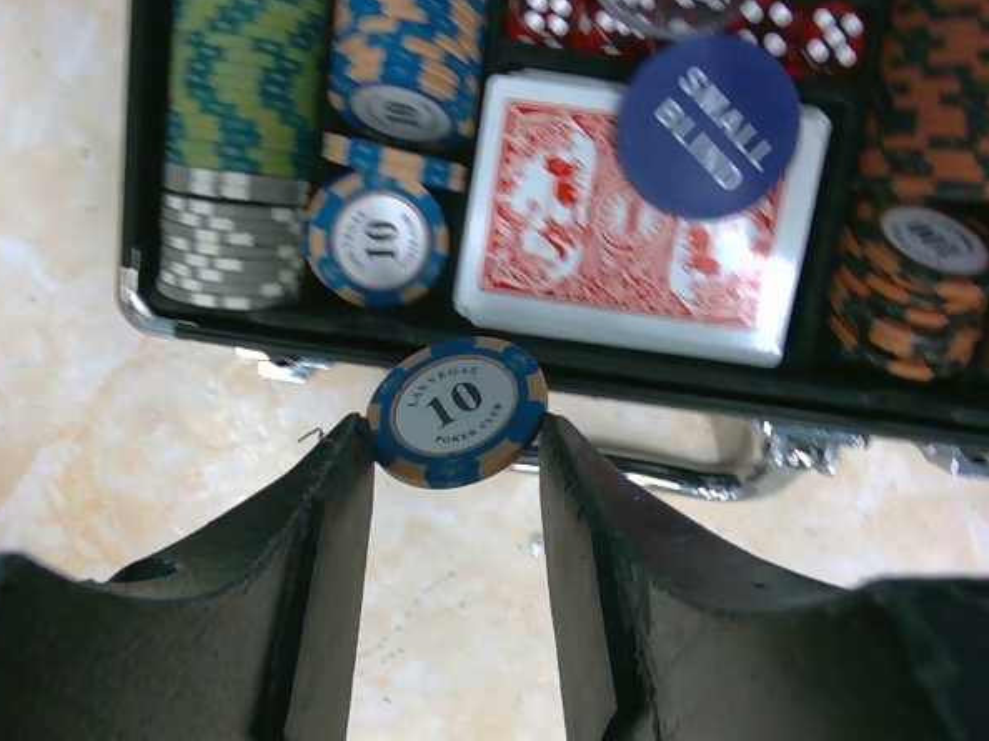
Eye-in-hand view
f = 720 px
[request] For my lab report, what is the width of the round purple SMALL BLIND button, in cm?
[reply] Close to 4.7 centimeters.
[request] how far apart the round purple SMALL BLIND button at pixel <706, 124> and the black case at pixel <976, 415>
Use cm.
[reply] I get 10.4 centimeters.
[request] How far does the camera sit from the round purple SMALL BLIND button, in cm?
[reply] Approximately 18.8 centimeters.
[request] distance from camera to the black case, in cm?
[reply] Looks like 18.7 centimeters.
